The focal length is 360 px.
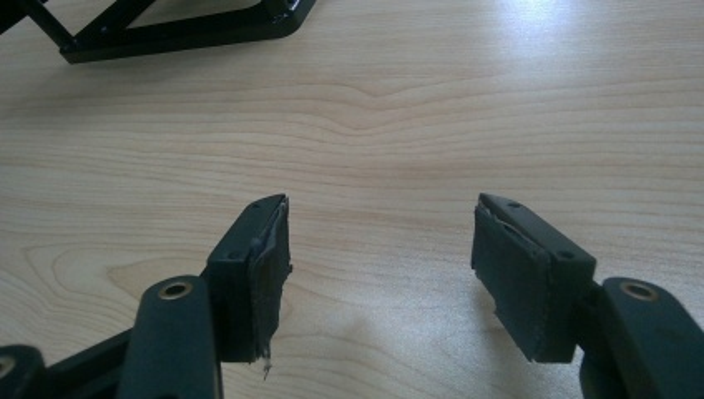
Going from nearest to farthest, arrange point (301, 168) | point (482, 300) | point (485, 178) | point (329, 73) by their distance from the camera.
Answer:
point (482, 300) → point (485, 178) → point (301, 168) → point (329, 73)

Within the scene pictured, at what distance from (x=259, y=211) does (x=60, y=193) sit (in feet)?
0.69

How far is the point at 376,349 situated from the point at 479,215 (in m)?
0.06

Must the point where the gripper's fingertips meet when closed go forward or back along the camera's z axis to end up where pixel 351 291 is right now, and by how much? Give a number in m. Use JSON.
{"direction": "forward", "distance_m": 0.020}

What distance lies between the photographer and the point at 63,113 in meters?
0.29

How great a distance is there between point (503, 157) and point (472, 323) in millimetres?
71

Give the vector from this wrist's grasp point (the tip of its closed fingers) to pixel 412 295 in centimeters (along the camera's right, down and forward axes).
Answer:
(1.2, 2.7, 1.3)

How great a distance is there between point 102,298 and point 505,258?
17.3 cm

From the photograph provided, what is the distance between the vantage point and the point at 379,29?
23.4 cm

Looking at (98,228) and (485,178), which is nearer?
(485,178)

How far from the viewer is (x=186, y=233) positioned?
0.17 m

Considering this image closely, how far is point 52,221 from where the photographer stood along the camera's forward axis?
209mm

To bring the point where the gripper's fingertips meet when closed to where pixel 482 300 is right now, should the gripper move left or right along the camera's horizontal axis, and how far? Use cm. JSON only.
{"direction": "right", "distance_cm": 3.4}

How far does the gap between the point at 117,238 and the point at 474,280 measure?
0.17 meters

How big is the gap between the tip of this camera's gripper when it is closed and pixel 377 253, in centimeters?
3.0

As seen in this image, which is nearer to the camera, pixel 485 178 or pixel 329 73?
pixel 485 178

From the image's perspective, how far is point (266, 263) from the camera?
7.5 cm

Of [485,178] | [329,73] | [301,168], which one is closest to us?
[485,178]

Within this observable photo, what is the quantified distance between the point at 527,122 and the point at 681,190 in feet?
0.19

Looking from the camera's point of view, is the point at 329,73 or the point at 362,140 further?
the point at 329,73

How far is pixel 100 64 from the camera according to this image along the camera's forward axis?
13.20 inches

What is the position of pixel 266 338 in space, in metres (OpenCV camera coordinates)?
(-0.018, 0.029, 0.076)

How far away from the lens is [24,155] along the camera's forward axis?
0.27 m

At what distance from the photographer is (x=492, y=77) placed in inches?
7.04

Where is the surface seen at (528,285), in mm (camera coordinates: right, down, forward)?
(36, 17, 73)

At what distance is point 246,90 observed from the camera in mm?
234

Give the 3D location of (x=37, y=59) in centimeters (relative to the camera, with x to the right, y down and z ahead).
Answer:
(-34.8, -15.5, 39.8)
